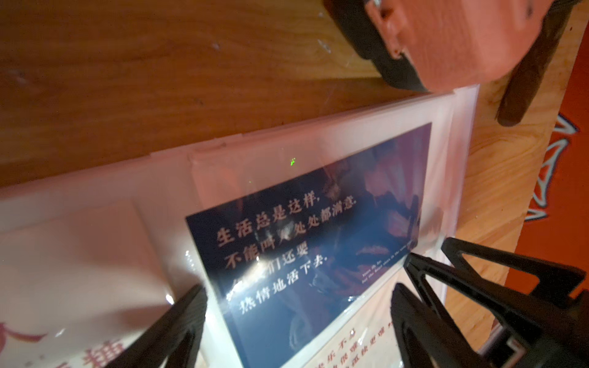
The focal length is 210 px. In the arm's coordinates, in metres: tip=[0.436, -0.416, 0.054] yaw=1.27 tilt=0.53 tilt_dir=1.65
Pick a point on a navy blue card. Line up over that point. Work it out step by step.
Navy blue card: at (295, 247)
Spot straight below the gripper: (282, 270)
Offset right in the image ≈ 0.008 m
Offset up in the image ≈ 0.010 m
Image right, in the arm's axes = (cos(yaw), sin(yaw)) = (cos(1.27), sin(1.27)) = (0.296, 0.955)
Image up, in the arm's axes = (-sin(yaw), cos(yaw)) = (-0.955, 0.296)
Move = offset right × image right + offset up × image up = 0.008 × (0.296, 0.955) + 0.010 × (-0.955, 0.296) = (-0.007, 0.011) m
New position = tip + move = (0.436, -0.416) + (-0.007, 0.011) = (0.429, -0.405) m
Length of the move = √((-0.007)² + 0.011²) = 0.013 m
Lined up already (within 0.02 m)? 0.013 < 0.02, so yes
